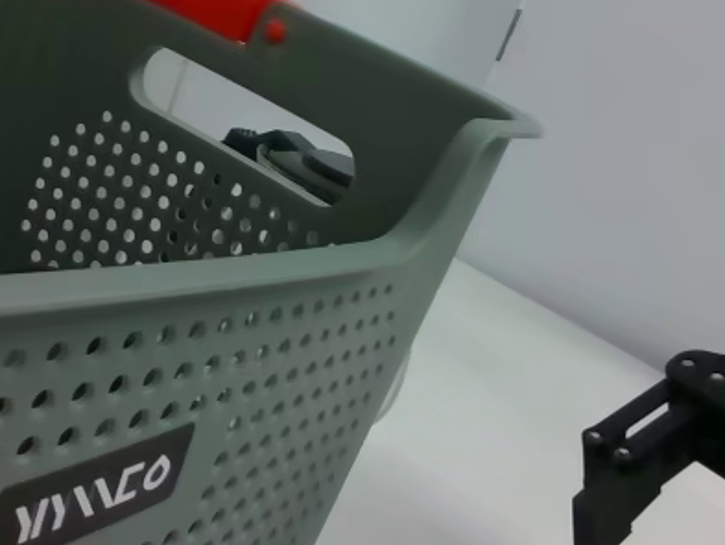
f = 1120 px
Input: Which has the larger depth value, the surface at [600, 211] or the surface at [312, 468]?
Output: the surface at [600, 211]
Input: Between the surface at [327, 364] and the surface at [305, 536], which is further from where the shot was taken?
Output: the surface at [305, 536]
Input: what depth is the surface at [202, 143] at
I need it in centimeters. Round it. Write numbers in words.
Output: forty-five centimetres
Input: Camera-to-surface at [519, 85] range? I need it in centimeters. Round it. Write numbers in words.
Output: ninety-one centimetres
